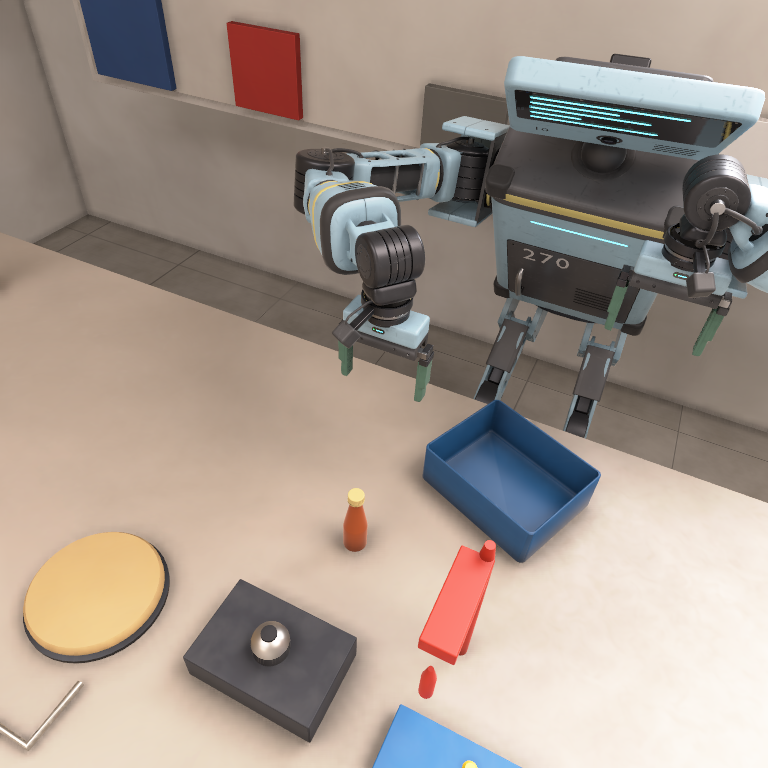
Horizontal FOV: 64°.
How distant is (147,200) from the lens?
9.370 ft

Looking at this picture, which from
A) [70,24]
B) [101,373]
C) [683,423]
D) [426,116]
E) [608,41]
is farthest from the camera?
[70,24]

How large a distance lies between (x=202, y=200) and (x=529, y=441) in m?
2.158

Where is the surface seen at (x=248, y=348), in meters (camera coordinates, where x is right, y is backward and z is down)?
(-0.281, -1.266, -0.074)

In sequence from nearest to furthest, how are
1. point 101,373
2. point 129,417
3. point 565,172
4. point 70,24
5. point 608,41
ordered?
1. point 565,172
2. point 129,417
3. point 101,373
4. point 608,41
5. point 70,24

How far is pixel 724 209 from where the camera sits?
68.7 centimetres

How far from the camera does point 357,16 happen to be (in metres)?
1.537

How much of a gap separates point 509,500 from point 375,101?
117.5cm

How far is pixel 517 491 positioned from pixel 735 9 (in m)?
1.051

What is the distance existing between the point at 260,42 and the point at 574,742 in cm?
174.6

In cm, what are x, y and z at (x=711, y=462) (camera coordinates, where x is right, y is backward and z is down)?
(110.2, -205.6, 26.4)

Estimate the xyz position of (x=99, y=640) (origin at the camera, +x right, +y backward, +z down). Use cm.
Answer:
(-36.5, -78.5, 32.9)

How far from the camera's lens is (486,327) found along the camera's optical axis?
2.437 meters

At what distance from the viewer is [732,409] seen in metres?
2.179

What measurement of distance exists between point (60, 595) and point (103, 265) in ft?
7.441

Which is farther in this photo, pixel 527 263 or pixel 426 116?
pixel 426 116

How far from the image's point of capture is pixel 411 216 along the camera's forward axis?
7.488 ft

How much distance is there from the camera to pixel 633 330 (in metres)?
1.340

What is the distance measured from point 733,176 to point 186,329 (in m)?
1.028

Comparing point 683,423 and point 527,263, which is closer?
point 527,263

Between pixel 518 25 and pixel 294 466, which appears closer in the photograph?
pixel 294 466

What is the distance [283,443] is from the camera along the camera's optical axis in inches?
42.45

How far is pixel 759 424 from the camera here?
2.168 m
